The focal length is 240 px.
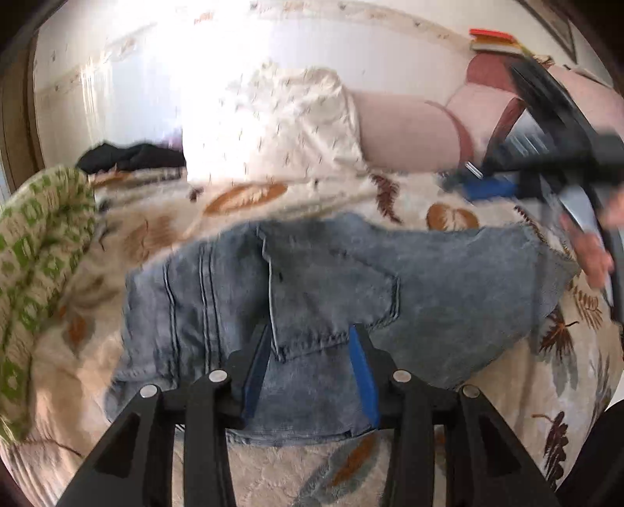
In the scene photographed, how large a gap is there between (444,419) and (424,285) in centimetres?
17.4

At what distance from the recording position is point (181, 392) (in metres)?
0.068

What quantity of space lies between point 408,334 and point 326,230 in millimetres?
144

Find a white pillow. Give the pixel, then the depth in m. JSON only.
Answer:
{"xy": [281, 129], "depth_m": 0.402}

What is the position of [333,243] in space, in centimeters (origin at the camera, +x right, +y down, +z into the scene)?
(2.7, -2.6, 25.1)

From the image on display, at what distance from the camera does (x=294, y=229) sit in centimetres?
24.1

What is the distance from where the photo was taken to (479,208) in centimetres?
39.4

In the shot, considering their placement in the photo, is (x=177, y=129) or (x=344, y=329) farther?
(x=177, y=129)

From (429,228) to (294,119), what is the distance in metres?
0.320

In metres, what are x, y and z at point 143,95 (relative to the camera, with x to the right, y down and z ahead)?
(-0.594, -0.625, 0.535)

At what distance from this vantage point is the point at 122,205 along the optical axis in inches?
15.30

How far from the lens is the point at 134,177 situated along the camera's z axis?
1.359ft

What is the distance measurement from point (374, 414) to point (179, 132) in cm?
67.8

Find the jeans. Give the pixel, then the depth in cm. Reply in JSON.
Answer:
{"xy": [351, 288], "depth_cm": 19.7}

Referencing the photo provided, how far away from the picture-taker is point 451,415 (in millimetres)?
58

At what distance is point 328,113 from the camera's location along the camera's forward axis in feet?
1.474

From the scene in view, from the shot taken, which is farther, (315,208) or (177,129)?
(177,129)

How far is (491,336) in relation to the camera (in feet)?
0.552

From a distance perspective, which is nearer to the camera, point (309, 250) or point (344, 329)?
point (344, 329)

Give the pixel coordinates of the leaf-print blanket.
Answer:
(507, 409)

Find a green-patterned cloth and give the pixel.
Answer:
[35, 273]
